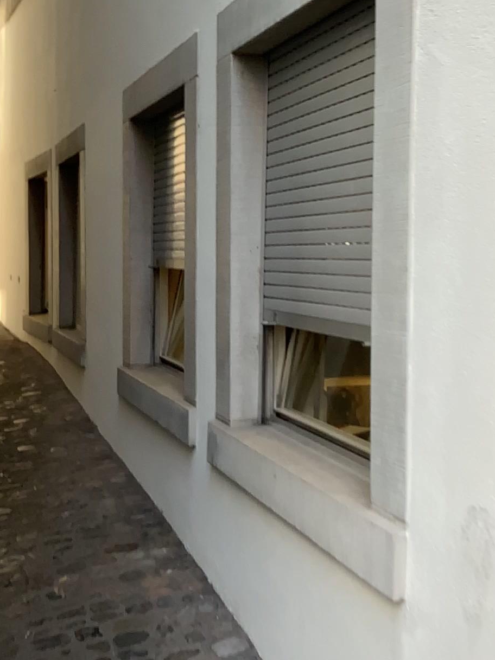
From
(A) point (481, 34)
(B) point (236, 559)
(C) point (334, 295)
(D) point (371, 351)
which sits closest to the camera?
(A) point (481, 34)

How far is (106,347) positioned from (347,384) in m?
2.29

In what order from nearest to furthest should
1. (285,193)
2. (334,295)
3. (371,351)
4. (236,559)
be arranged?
(371,351), (334,295), (285,193), (236,559)

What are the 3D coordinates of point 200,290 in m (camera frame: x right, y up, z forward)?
(-0.16, 0.13, 2.97)

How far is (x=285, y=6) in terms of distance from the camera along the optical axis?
2.24 metres

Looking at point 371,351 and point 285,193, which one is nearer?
point 371,351

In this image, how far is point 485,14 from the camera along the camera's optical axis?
4.72ft

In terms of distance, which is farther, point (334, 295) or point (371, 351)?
point (334, 295)

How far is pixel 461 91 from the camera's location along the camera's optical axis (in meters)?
1.52

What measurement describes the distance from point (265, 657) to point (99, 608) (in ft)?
1.97

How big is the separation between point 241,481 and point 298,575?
457 mm

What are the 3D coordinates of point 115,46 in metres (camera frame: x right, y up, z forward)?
(-0.65, 1.39, 4.22)

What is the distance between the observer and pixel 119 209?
4134 mm

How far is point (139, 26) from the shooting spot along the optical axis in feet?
12.3

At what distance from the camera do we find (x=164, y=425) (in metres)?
3.54

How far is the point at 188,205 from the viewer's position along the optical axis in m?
3.13

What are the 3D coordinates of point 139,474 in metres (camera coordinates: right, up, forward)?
(-0.47, -0.62, 3.79)

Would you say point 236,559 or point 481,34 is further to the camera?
point 236,559

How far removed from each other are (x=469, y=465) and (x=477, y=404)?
113mm

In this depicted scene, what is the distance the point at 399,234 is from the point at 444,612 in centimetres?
72

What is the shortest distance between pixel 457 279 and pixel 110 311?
2985 mm

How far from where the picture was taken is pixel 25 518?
11.4 ft

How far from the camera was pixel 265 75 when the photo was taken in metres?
2.63
